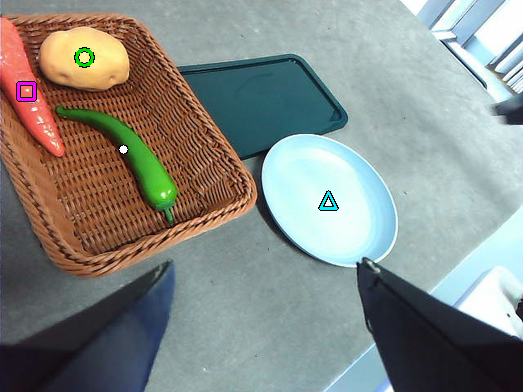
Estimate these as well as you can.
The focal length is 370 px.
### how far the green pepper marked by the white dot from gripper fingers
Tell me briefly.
30.3 cm.

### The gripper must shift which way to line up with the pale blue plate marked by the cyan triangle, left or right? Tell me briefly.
Right for the pale blue plate marked by the cyan triangle.

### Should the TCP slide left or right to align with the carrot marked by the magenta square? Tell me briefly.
Left, judging by the image.

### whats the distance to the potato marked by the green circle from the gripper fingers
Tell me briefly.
The potato marked by the green circle is 36.9 cm away.

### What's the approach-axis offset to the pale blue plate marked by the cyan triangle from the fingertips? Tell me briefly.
Around 35.3 cm forward.

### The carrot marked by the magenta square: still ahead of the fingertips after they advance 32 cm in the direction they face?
No

